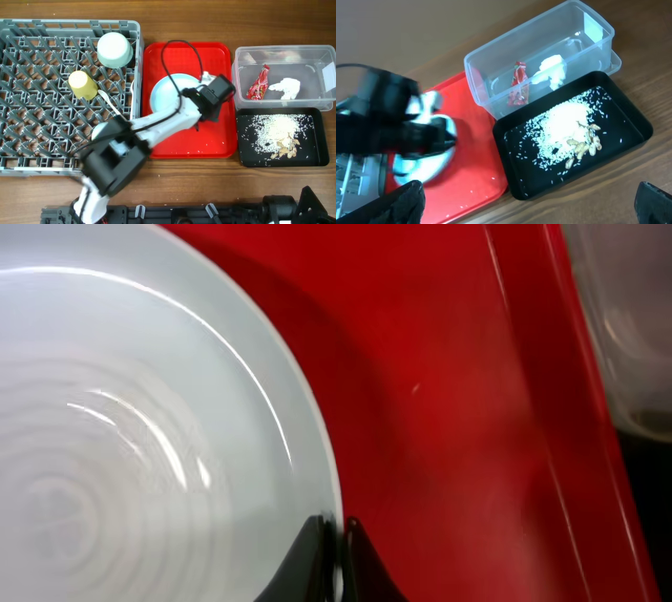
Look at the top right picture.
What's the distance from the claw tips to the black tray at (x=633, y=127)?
37.2 centimeters.

